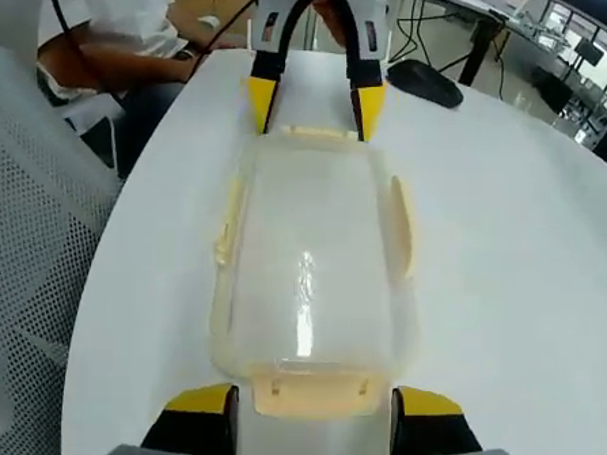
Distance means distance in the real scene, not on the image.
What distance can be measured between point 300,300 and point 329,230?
5.1 cm

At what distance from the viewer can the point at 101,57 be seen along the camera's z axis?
0.405m

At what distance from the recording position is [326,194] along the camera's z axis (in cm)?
20.0

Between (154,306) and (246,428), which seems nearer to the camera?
(246,428)

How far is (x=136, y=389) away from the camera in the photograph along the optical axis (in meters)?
0.116

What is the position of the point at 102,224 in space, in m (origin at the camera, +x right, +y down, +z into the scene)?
(-0.153, -0.005, 0.180)

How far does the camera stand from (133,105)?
48.4cm

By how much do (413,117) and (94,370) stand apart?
35.0 cm

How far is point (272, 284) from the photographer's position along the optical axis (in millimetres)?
159

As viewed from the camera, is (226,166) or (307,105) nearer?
(226,166)

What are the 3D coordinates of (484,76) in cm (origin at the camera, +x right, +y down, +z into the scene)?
(210.0, -183.2, 253.9)

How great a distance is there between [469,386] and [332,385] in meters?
0.087

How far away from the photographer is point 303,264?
168 mm

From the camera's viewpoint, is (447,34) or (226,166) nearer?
(226,166)

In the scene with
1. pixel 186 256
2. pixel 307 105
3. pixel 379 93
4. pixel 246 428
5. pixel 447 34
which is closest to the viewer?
pixel 246 428

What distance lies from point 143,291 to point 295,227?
0.103 metres

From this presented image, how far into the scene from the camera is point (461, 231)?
0.195 meters

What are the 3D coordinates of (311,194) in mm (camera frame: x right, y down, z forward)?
(6, -23, 199)

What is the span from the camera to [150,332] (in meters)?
0.135

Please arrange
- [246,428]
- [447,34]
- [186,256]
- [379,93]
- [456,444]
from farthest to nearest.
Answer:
[447,34] > [379,93] > [186,256] > [246,428] > [456,444]

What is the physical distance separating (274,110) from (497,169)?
0.237 m

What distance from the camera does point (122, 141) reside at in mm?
491

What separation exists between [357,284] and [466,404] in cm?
10.2
